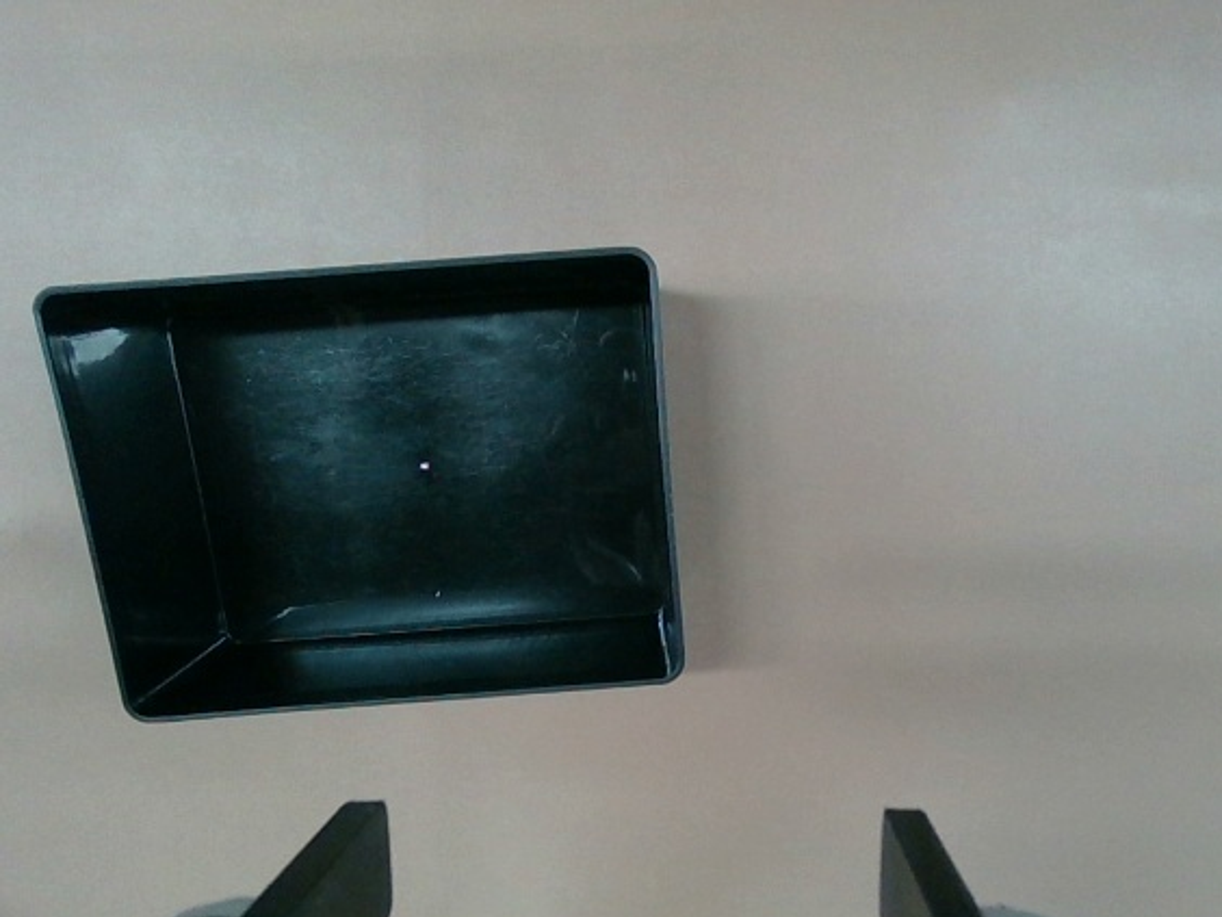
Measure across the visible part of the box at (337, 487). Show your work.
Physical span ≈ 33.5 cm
Endpoints: (84, 505), (665, 464)
Apparent span = √((665 − 84)² + (505 − 464)²) = 582 px
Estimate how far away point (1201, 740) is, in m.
0.608
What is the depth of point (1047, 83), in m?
0.519
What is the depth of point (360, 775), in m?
0.592
